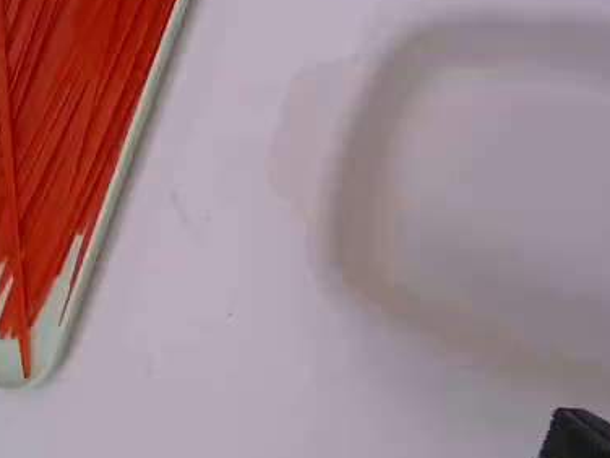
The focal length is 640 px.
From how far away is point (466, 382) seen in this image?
0.281 m

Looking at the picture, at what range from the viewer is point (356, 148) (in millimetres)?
270

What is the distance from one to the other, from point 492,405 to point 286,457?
9.5 cm

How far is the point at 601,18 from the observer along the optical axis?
27.8cm

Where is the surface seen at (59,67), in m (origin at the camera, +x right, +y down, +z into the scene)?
(-0.134, -0.088, 0.335)

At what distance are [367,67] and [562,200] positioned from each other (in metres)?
0.098

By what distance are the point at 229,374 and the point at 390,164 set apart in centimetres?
12.5

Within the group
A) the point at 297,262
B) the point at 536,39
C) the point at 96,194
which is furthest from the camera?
the point at 96,194

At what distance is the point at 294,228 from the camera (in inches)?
12.00

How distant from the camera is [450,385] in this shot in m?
0.283

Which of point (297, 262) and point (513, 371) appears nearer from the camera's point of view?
point (513, 371)

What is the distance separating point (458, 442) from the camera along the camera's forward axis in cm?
28.0

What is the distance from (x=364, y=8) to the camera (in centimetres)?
30.4

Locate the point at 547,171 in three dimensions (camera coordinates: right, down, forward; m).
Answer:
(0.101, -0.024, 0.276)

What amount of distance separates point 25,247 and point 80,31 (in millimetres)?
122

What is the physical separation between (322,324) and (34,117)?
19.2cm

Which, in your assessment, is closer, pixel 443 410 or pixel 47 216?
pixel 443 410

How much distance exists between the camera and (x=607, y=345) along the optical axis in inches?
10.49

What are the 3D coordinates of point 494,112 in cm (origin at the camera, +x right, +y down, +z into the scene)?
(8.1, -5.0, 28.3)

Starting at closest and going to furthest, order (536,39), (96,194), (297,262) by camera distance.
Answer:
(536,39) → (297,262) → (96,194)

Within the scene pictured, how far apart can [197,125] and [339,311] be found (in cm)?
11.7

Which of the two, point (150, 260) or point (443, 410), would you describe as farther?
point (150, 260)

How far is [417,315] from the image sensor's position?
0.286 metres
